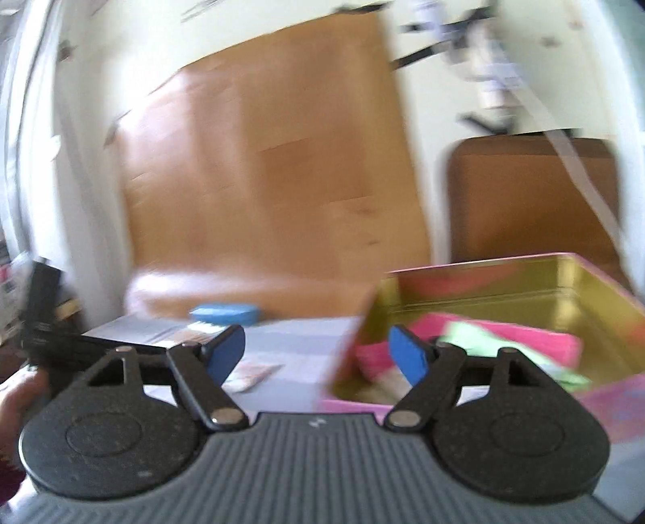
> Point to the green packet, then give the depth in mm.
x=484, y=339, 247 millimetres
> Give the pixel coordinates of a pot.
No pot in view.
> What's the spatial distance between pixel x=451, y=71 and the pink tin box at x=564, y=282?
370 millimetres.
